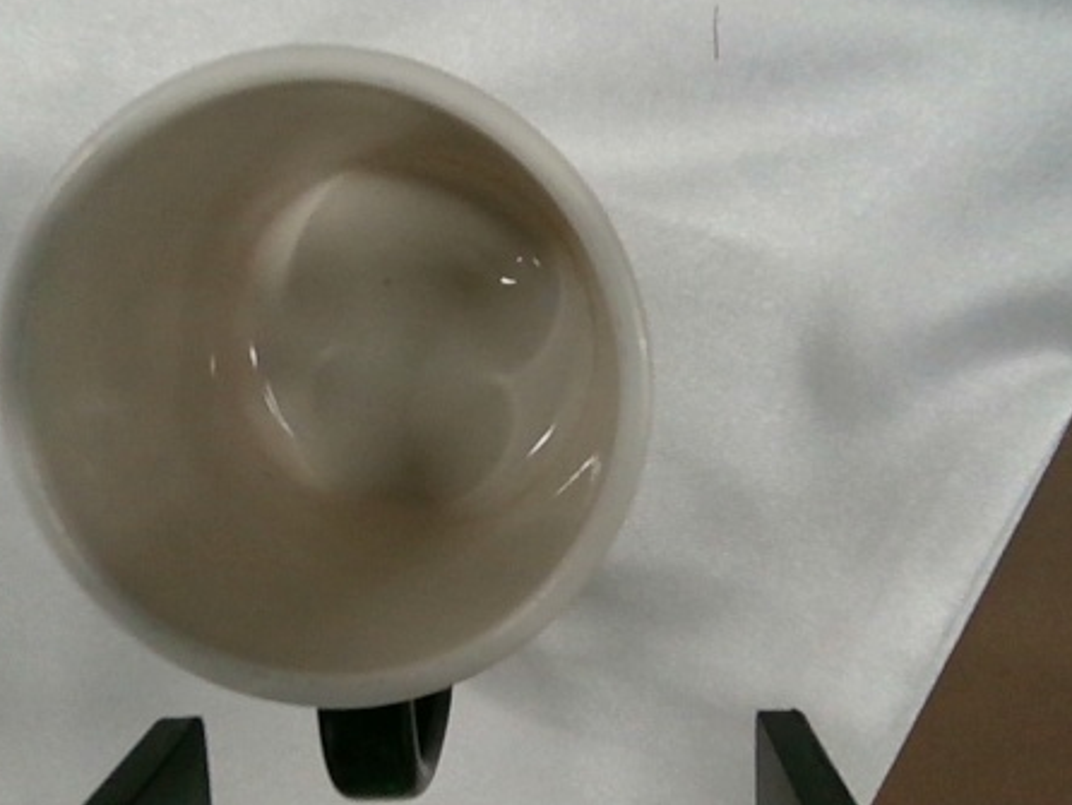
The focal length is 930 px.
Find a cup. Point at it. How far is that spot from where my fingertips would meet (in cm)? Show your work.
Where the fingertips would meet: pixel (485, 726), depth ≈ 16.4 cm
Cup: pixel (325, 361), depth ≈ 21.3 cm
Ahead = object depth - fingertip depth = 21.3 - 16.4 = 4.9 cm
Right of the fingertips ≈ -4.0 cm
Down from the fingertips ≈ -6.6 cm
Straight-line distance = sqrt(ahead^2 + right^2 + down^2) = sqrt(4.9^2 + (-4.0)^2 + (-6.6)^2) = 9.1 cm
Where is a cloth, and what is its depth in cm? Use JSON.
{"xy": [890, 78], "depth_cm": 20.3}
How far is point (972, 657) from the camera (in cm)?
22.3
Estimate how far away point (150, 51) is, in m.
0.212
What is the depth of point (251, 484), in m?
0.196
